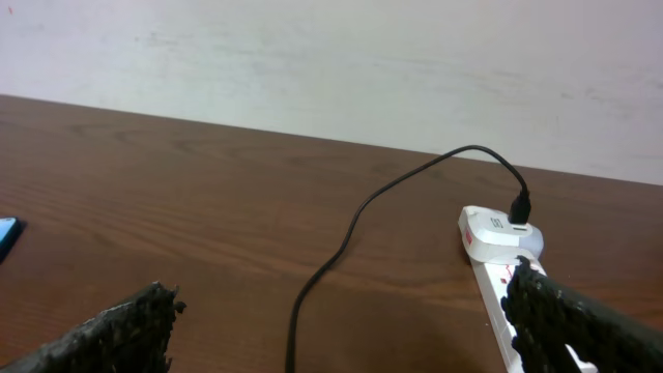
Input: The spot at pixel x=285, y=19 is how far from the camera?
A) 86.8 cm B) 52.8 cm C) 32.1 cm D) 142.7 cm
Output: B
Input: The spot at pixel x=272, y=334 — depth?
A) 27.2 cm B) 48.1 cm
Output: A
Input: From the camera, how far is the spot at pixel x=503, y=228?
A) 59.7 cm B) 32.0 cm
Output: B
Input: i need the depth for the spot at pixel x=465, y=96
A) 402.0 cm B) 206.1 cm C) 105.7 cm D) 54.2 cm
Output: D
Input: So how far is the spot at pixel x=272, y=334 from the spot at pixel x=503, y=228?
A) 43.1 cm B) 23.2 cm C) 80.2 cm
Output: B
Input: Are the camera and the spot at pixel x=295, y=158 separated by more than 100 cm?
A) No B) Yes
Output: A
